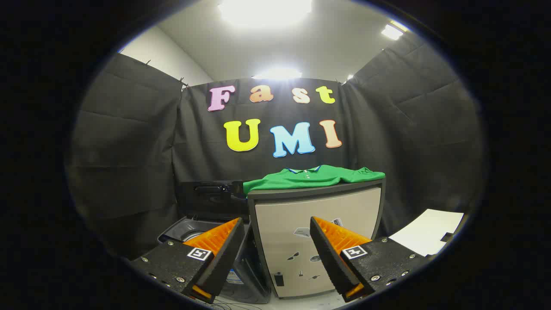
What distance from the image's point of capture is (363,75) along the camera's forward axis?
93.9 centimetres

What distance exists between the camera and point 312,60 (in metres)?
2.071

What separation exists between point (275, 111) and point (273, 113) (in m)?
0.034

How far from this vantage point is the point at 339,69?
7.314 feet

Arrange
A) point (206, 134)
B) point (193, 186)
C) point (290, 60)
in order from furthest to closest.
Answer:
point (290, 60), point (206, 134), point (193, 186)

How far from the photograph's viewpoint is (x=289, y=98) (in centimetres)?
123.4

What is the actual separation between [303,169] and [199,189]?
2.682ft

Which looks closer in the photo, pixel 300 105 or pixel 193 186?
pixel 193 186

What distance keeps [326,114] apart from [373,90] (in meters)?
0.555

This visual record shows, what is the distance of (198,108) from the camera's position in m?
1.094

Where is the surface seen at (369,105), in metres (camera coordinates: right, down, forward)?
(0.794, -0.562, 0.969)

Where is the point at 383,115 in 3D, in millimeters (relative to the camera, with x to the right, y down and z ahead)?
(835, -417, 840)

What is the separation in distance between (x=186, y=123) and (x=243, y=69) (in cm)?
223.9

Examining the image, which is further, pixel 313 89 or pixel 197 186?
pixel 313 89

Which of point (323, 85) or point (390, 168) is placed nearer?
point (390, 168)

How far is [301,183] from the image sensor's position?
1.292ft

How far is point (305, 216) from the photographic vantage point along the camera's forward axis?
327mm

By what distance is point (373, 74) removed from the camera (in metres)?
0.809

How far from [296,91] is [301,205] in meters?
1.308

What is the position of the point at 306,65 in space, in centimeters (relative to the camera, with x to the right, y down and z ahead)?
(57.1, -227.0, 223.6)

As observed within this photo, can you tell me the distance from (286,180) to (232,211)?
1.086 ft

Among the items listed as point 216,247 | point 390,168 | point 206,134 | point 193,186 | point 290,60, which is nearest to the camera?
point 216,247

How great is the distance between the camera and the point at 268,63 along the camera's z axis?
2.184 m
